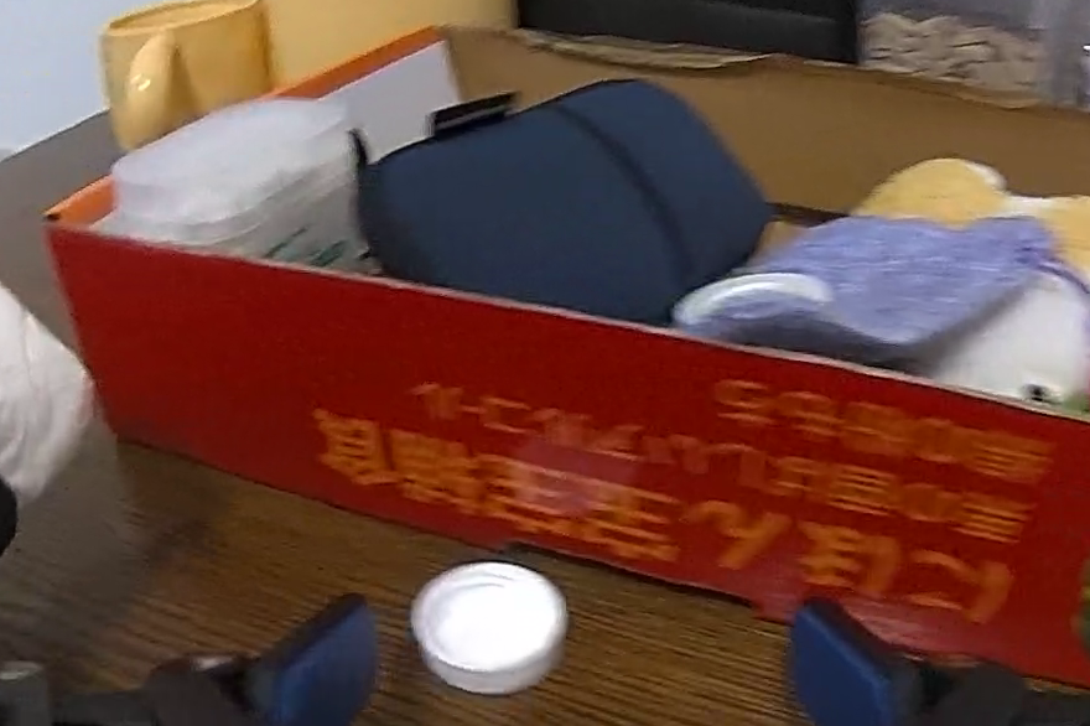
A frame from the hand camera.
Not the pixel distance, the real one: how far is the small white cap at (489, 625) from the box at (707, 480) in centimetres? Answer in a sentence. The box at (707, 480) lies at a distance from the small white cap at (489, 625) of about 5.4 centimetres.
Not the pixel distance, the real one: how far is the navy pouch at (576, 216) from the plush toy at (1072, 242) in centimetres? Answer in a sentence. The plush toy at (1072, 242) lies at a distance from the navy pouch at (576, 216) of about 14.2 centimetres.
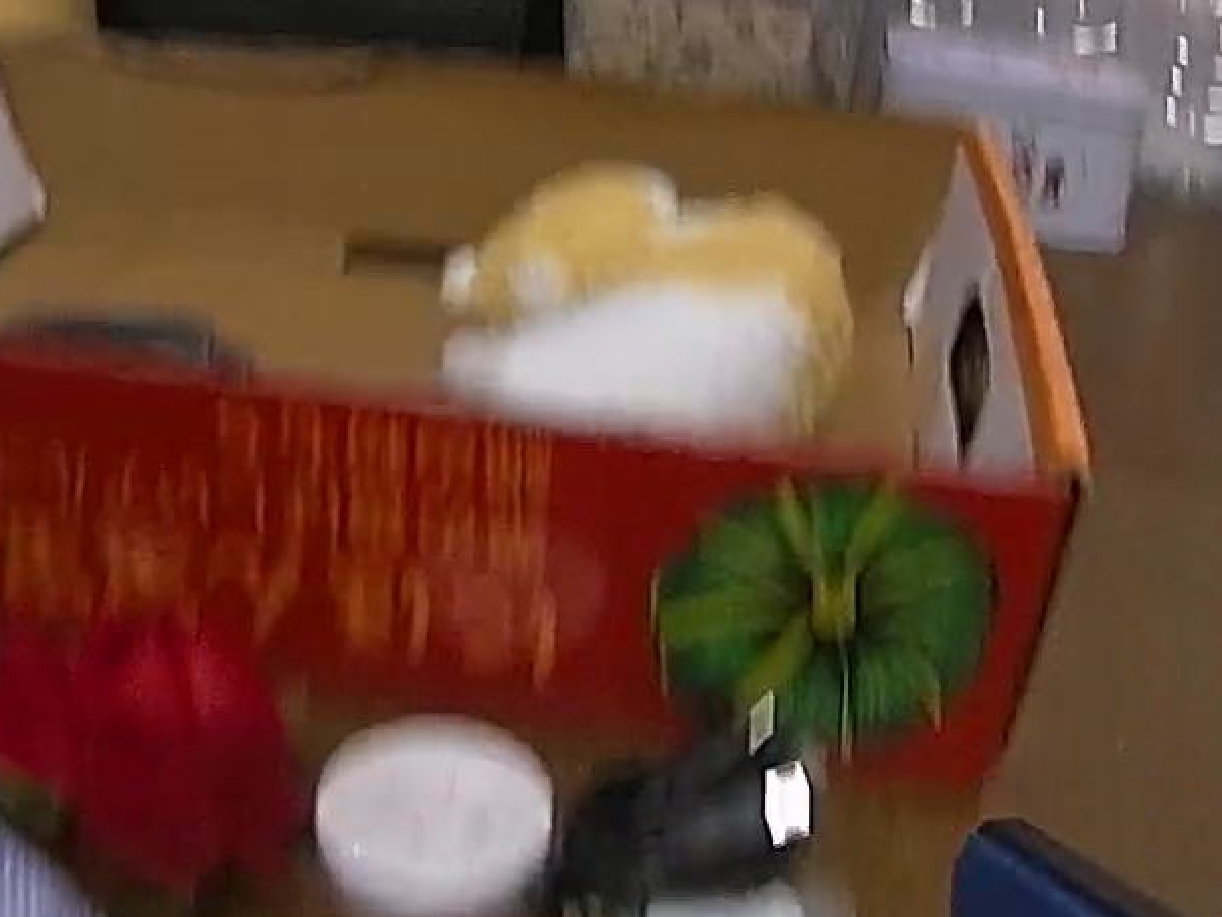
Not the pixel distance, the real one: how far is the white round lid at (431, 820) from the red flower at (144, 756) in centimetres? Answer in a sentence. The red flower at (144, 756) lies at a distance from the white round lid at (431, 820) of about 5.2 centimetres.
